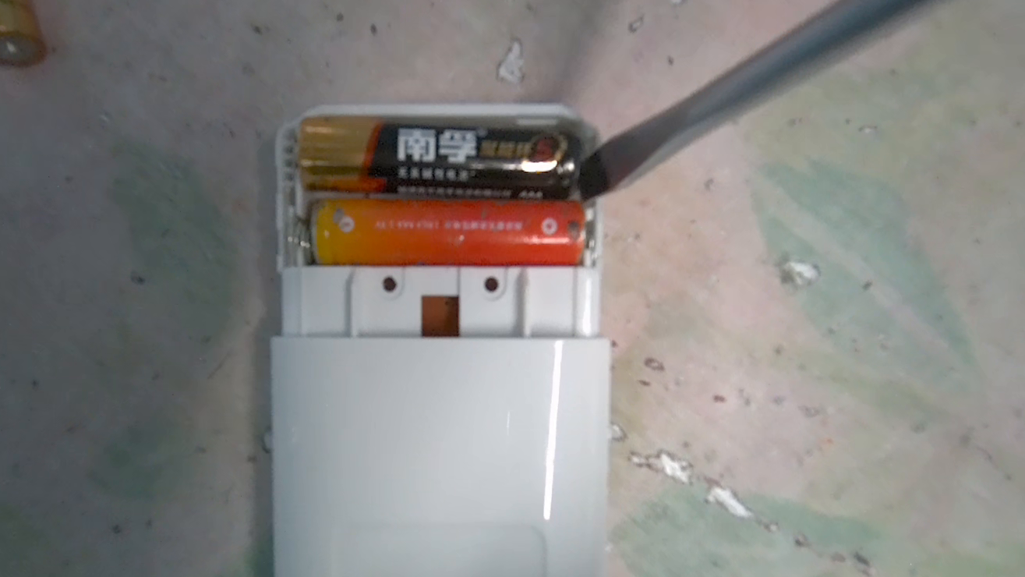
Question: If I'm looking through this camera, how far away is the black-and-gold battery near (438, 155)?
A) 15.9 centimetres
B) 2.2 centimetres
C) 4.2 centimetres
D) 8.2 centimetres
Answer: D) 8.2 centimetres

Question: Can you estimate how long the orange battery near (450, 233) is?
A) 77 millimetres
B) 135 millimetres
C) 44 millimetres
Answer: C) 44 millimetres

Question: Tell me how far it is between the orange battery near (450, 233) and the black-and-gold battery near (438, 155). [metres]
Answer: 0.012 metres.

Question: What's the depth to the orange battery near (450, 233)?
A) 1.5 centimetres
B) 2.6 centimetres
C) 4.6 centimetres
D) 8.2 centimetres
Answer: D) 8.2 centimetres

